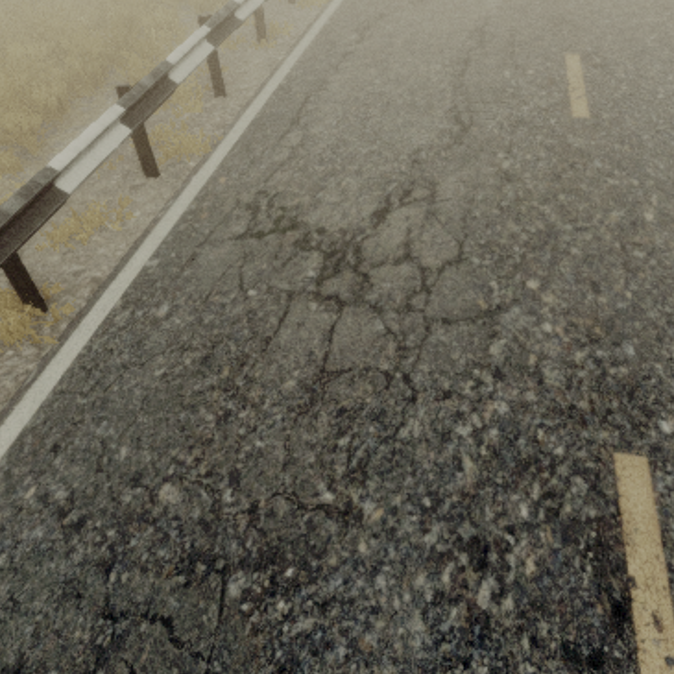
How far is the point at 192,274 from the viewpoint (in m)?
4.69

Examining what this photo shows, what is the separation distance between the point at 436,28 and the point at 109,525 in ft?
25.1

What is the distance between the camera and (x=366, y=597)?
2.81 meters

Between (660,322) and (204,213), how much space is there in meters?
3.80

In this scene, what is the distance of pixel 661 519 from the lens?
2900mm

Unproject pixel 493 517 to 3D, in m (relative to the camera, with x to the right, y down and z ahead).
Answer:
(0.80, 0.90, 3.00)

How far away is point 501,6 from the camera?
8.48m

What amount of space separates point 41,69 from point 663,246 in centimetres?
807

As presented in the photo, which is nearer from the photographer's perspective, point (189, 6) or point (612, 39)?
point (612, 39)

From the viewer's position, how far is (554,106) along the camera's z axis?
6075 mm

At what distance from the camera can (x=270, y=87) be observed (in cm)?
719

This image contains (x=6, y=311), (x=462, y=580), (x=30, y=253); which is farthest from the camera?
(x=30, y=253)

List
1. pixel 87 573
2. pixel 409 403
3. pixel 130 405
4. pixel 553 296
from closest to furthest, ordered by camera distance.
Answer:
1. pixel 87 573
2. pixel 409 403
3. pixel 130 405
4. pixel 553 296

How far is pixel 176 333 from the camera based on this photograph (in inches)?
166

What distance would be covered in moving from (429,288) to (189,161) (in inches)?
130

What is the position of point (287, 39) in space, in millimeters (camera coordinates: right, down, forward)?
(-734, -4503, 8711)

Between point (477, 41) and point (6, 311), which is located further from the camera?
point (477, 41)

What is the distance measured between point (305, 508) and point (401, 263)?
2067mm

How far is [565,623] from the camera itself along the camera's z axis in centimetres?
263

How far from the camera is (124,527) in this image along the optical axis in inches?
127

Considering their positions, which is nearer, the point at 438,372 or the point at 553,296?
the point at 438,372

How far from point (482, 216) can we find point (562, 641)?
10.5 feet

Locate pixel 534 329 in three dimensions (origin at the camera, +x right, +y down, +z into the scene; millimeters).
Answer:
(1324, -56, 3859)
